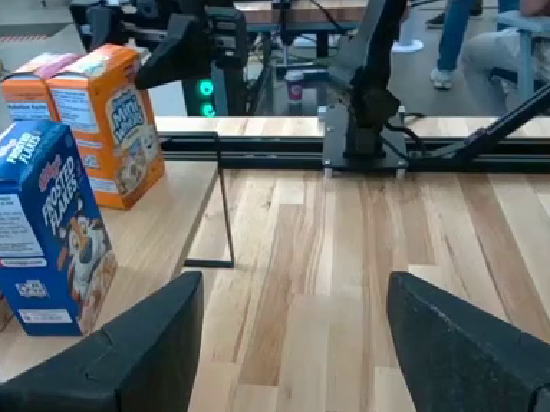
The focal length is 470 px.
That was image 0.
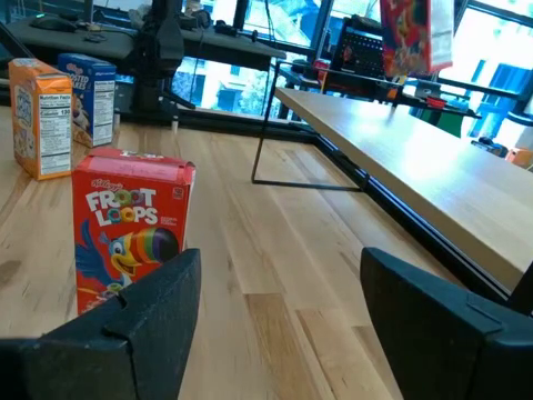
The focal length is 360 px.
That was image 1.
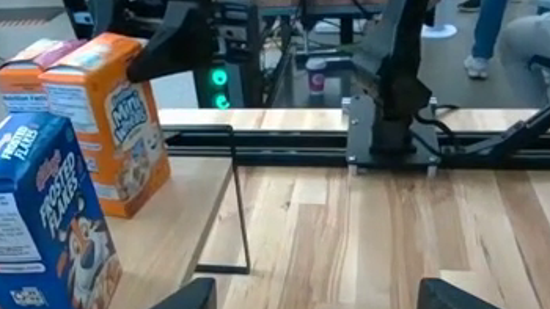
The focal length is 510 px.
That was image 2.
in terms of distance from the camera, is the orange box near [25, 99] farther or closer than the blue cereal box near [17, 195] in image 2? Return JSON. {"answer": "farther"}
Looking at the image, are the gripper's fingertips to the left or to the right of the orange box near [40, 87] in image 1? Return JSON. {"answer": "right"}
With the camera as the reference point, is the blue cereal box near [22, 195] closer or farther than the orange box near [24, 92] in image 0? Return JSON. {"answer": "closer"}
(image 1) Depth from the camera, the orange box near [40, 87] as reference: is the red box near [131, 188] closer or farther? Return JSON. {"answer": "closer"}
